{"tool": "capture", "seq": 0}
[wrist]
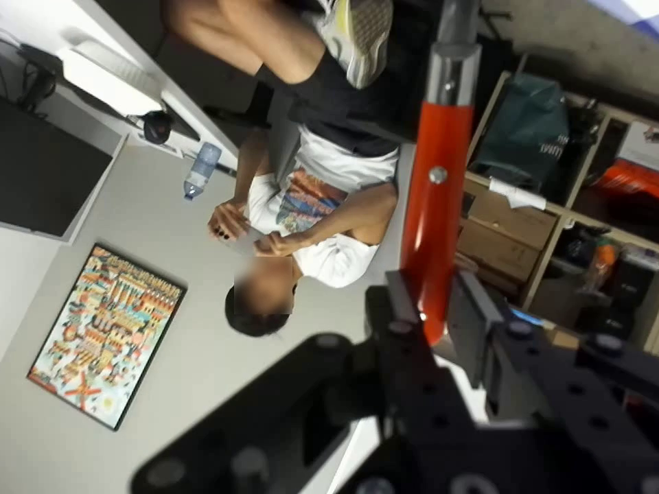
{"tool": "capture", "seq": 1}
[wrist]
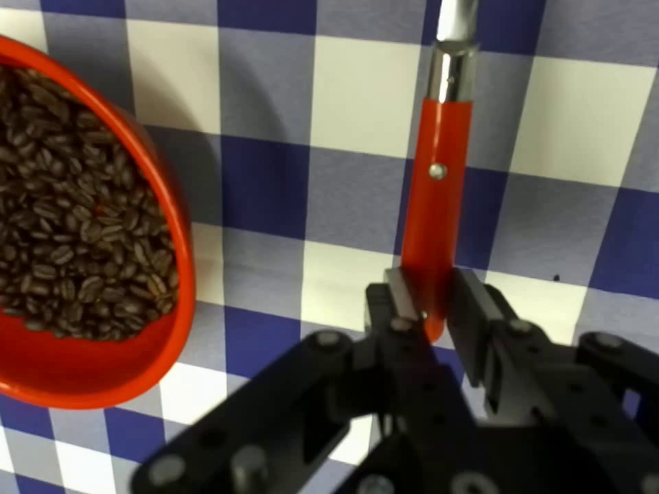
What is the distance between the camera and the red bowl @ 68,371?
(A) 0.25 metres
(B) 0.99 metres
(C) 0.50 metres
A

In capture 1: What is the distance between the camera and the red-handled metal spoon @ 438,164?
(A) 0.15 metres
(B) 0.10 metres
A

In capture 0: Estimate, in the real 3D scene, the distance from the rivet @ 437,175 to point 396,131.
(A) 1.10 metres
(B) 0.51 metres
A

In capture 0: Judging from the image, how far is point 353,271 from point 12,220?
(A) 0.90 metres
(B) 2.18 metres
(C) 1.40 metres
C

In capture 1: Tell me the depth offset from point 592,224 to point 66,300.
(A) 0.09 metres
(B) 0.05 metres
B

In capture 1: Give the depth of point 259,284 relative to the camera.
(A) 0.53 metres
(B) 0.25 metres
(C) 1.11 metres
B

